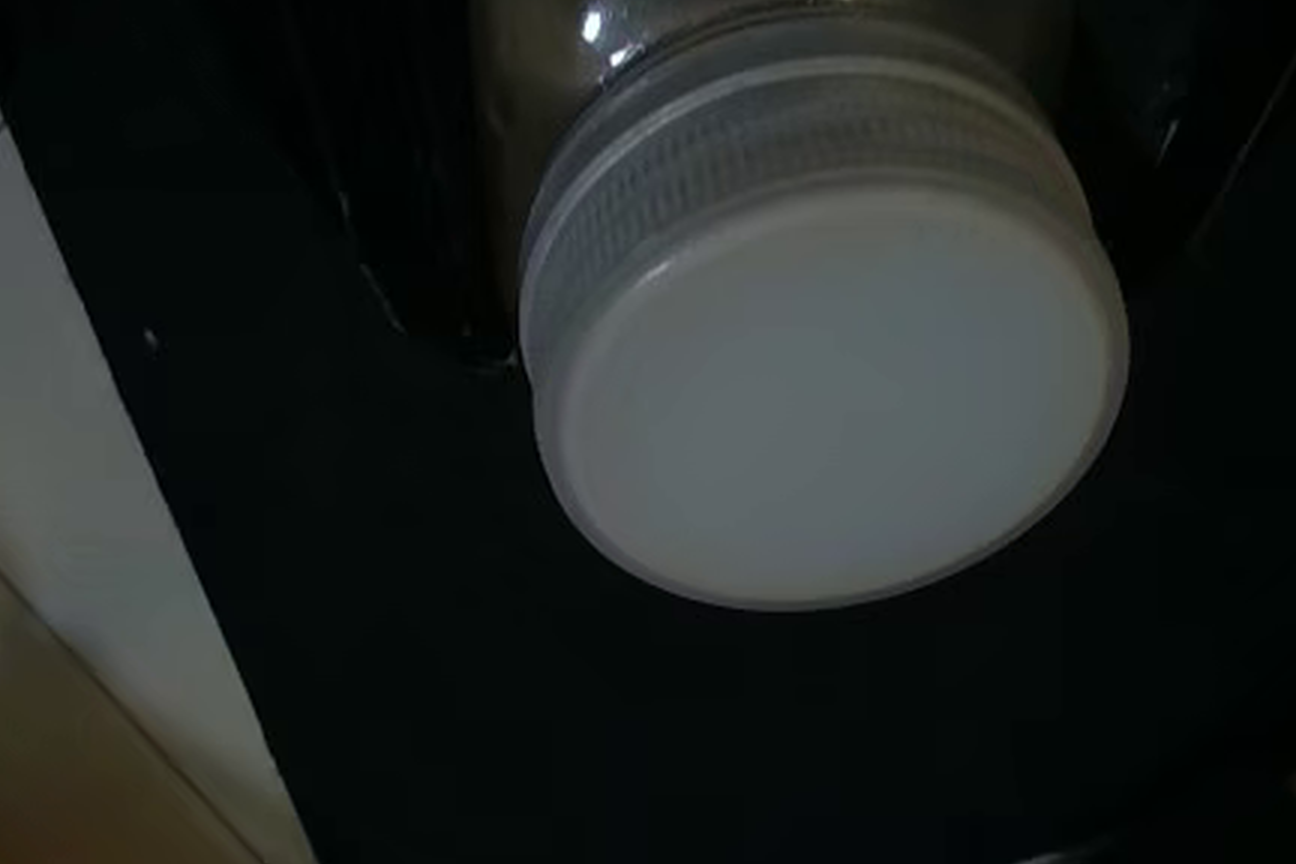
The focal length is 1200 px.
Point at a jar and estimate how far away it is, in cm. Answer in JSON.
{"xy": [805, 268], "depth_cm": 6.2}
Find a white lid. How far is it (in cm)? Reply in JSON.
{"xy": [823, 328], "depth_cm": 6.5}
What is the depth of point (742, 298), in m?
0.06
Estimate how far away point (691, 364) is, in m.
0.07
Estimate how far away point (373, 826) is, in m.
0.67
